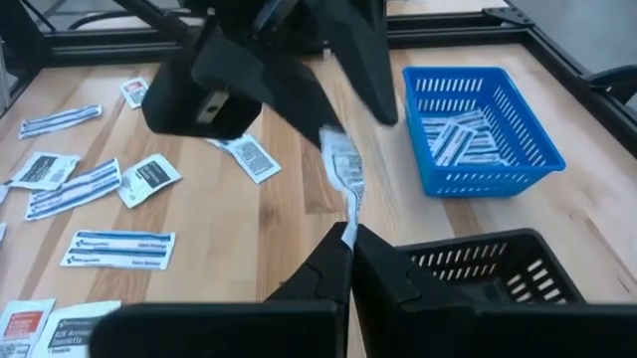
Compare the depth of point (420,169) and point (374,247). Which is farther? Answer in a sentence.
The more distant is point (420,169).

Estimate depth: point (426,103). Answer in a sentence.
I'd say 384 millimeters.

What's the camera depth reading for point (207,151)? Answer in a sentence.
Its depth is about 358 millimeters.

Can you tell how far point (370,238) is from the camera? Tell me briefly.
About 91 millimeters.

